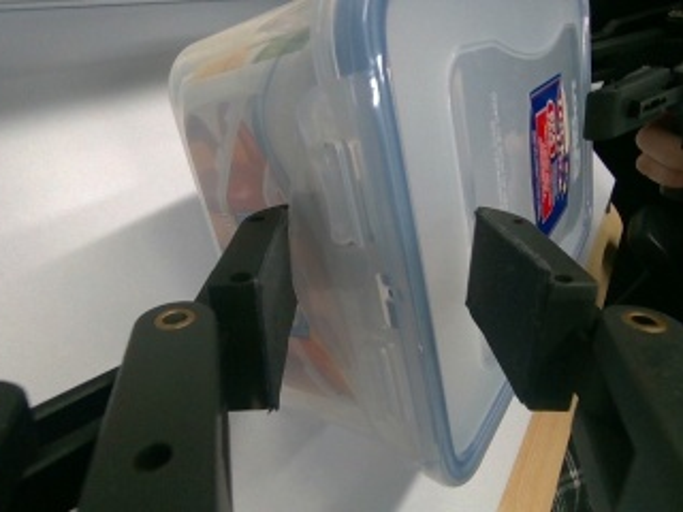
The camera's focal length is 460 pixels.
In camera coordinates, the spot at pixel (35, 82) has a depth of 15.6 cm.
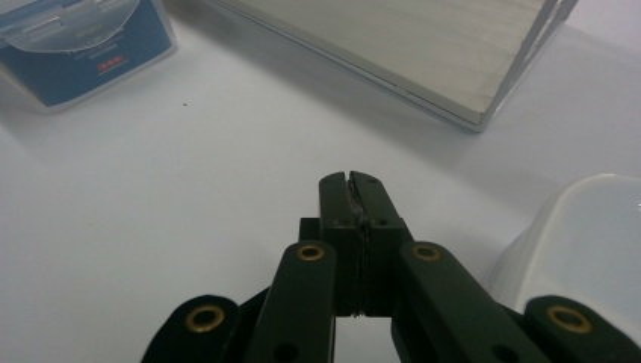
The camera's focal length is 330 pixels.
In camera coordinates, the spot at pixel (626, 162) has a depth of 19.5 cm.
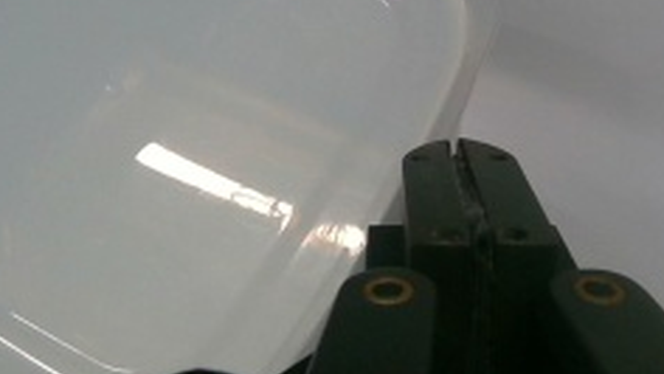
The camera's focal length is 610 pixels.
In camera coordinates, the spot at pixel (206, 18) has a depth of 21.4 cm.
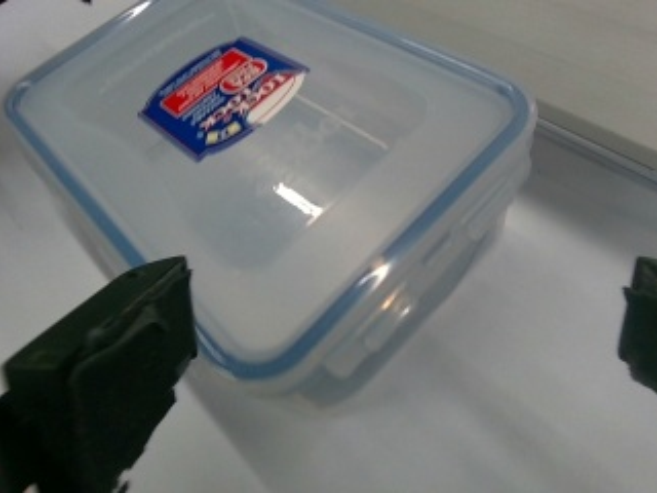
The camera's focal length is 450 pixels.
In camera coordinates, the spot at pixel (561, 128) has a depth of 19.6 cm.
